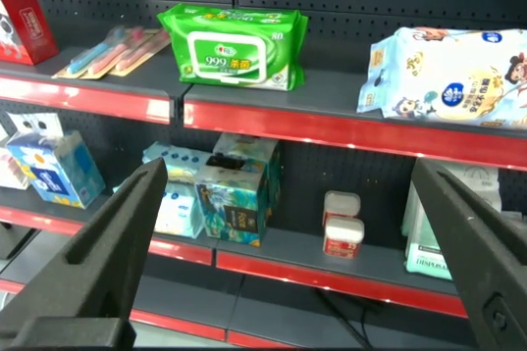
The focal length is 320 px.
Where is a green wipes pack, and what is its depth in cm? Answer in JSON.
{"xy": [236, 45], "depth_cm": 44.4}
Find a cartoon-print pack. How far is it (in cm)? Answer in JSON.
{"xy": [471, 77], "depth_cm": 37.9}
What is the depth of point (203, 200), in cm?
66.1
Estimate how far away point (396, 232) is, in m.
0.775
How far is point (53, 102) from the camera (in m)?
0.523
